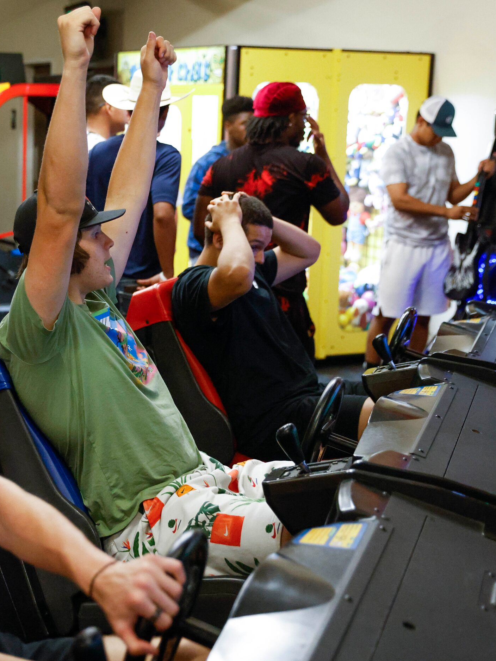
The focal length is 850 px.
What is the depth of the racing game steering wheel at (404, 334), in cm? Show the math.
Edges: (414, 306), (395, 362)
Physical size ≈ 16.8 cm
Apparent size = √((414 − 395)² + (362 − 306)²) = 59 px
Distance = focal length × physical size / apparent size = 850 × 16.8 / 59 = 242.0 cm
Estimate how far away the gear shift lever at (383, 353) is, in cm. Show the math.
Edges: (381, 333), (392, 368)
Physical size ≈ 9.9 cm
Apparent size = √((392 − 381)² + (368 − 333)²) = 37 px
Distance = focal length × physical size / apparent size = 850 × 9.9 / 37 = 227.4 cm
